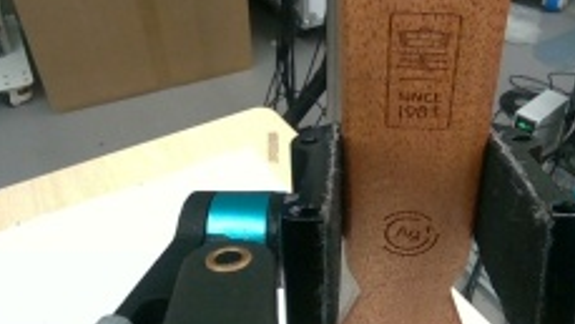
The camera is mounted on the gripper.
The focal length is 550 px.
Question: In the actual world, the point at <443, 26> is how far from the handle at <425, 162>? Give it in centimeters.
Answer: 2.3 centimeters

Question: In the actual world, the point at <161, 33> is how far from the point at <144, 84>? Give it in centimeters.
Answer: 19.9 centimeters

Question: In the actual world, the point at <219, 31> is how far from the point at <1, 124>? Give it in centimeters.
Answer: 78.5 centimeters

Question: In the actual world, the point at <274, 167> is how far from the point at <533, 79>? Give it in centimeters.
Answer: 172.1 centimeters

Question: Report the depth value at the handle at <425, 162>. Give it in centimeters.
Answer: 8.9 centimeters

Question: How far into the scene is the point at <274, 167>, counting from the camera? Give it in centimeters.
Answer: 65.6 centimeters

